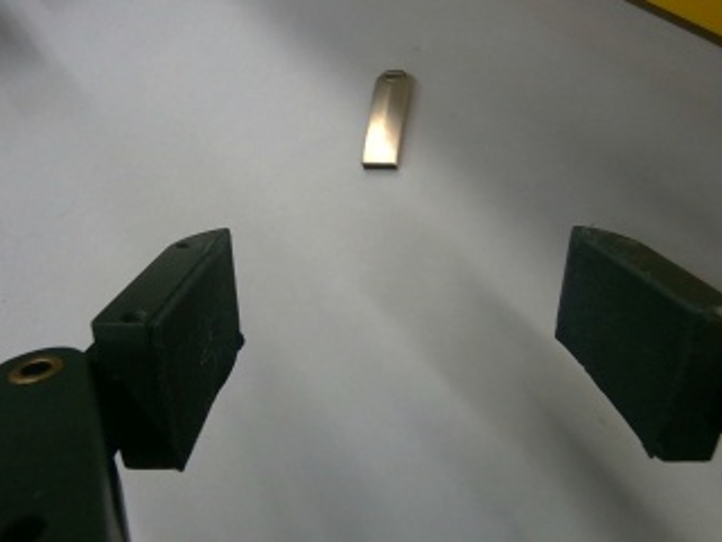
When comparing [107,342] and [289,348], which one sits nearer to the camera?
[107,342]

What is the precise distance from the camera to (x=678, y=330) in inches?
2.81

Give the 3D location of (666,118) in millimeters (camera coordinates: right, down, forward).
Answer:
(92, -46, 145)

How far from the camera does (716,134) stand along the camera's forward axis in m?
0.140

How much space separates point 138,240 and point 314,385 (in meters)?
0.089

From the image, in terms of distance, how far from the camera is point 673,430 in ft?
0.243

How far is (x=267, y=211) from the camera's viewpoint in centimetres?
17.0

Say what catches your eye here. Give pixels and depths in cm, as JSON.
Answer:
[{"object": "stick", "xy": [389, 120], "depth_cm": 16.9}]

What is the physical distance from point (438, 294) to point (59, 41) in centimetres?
22.8

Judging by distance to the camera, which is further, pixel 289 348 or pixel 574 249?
pixel 289 348

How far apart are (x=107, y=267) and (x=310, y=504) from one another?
11.3 cm

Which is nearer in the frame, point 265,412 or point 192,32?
point 265,412

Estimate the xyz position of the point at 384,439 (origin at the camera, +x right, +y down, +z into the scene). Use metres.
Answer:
(0.006, 0.045, 0.132)

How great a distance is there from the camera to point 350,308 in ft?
0.489

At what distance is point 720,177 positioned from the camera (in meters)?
0.135

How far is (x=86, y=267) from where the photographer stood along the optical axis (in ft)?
0.597

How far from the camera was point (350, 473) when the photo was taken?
131mm

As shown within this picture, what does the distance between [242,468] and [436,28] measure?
164 mm
